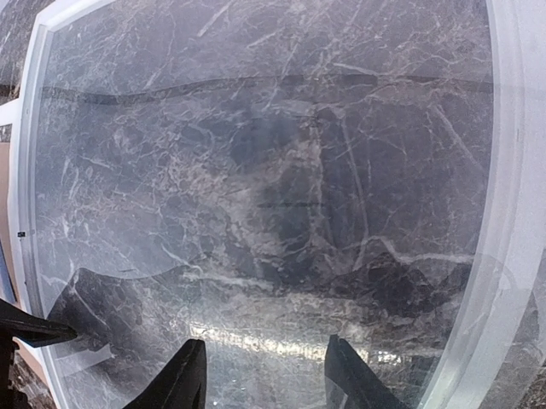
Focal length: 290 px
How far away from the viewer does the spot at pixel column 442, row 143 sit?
Close to 89 mm.
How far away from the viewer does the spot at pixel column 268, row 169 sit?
Close to 115 mm.
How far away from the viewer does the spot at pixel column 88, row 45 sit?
Close to 155 mm.
